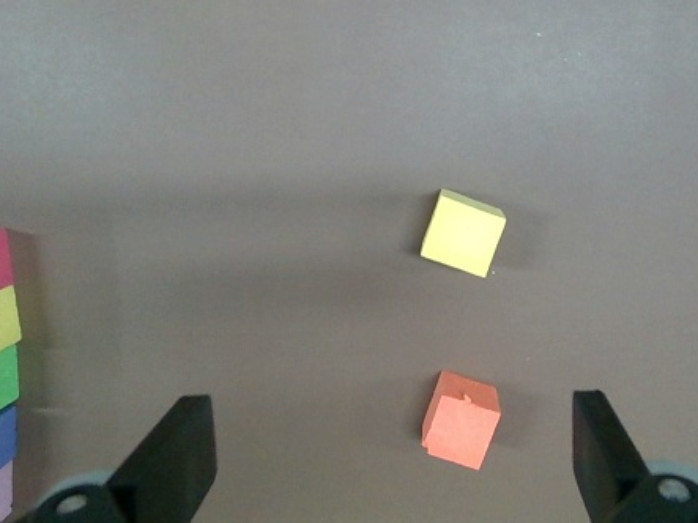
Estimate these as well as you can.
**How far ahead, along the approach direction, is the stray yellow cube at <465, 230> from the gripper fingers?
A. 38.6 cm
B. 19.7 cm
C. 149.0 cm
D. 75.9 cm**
A

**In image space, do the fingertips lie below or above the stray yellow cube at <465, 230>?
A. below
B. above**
A

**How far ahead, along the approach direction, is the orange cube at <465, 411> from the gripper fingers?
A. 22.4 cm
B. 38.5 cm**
B

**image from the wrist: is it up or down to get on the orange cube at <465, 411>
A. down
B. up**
A

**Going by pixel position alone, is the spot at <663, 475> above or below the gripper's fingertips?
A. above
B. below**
B

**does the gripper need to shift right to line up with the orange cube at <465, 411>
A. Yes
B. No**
A

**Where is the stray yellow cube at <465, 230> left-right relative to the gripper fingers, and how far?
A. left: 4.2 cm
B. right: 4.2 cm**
B

